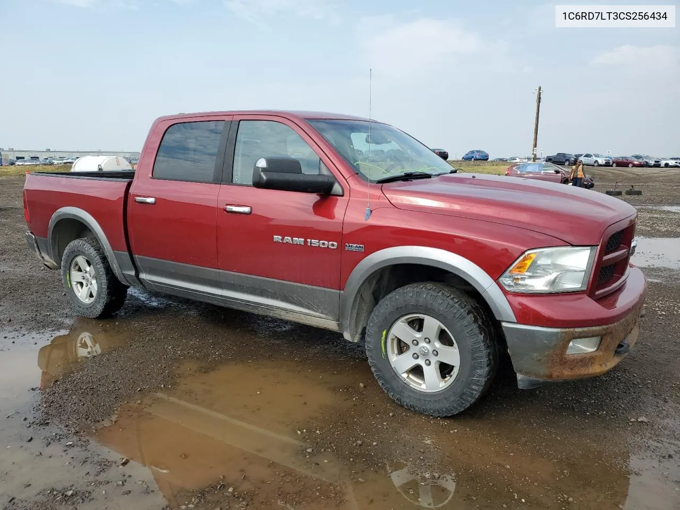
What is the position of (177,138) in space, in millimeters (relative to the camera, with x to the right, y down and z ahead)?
(-1419, -1012, 4531)

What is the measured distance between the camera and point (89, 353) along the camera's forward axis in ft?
14.5

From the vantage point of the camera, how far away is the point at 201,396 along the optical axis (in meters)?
3.62

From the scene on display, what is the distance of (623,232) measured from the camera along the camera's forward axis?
3.28 meters

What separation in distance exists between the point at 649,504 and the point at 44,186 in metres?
5.73

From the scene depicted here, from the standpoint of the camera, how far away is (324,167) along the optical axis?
3670 mm

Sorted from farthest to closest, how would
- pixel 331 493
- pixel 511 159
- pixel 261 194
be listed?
1. pixel 511 159
2. pixel 261 194
3. pixel 331 493

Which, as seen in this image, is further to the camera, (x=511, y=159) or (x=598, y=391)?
(x=511, y=159)

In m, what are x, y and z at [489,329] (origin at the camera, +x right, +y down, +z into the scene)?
(0.89, 0.44, 3.09)

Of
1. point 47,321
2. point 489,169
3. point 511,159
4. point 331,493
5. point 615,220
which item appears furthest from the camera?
point 511,159

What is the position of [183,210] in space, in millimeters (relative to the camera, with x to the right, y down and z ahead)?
(-1283, -364, 4262)

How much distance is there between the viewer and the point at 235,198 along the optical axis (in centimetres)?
398

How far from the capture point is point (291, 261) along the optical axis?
12.3 ft

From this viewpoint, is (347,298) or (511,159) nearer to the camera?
(347,298)

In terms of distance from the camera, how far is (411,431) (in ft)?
10.3

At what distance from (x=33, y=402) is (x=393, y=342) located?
2.49m

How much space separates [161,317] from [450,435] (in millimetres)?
3415

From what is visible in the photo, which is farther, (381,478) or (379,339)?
(379,339)

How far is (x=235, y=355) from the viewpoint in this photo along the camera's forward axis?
4348 millimetres

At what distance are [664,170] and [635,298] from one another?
142ft

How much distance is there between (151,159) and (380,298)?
8.13 ft

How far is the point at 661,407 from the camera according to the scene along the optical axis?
3.44 m

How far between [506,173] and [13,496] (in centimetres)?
2580
